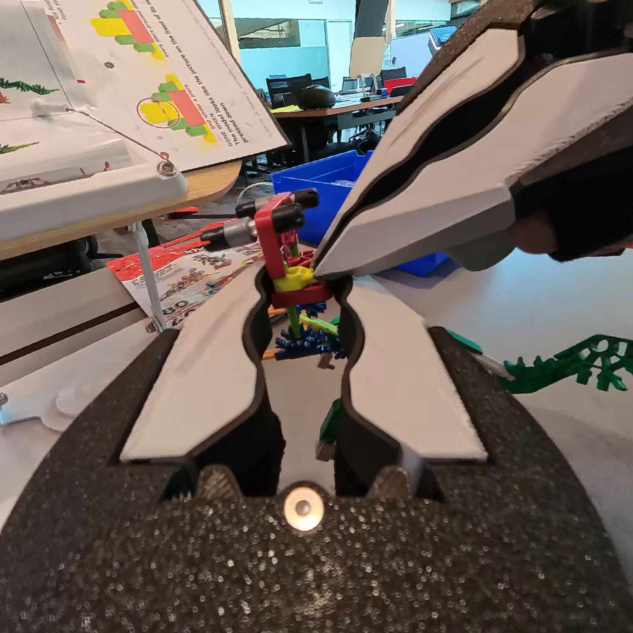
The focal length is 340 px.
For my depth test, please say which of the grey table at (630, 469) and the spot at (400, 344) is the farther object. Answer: the grey table at (630, 469)
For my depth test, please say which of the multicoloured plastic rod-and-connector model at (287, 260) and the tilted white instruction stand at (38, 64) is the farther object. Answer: the tilted white instruction stand
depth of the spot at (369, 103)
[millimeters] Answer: ~2079 millimeters
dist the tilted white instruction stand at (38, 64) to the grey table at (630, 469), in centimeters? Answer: ~45.2 centimeters
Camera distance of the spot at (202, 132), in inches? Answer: ~10.1 inches
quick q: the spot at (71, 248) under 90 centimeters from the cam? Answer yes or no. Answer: no
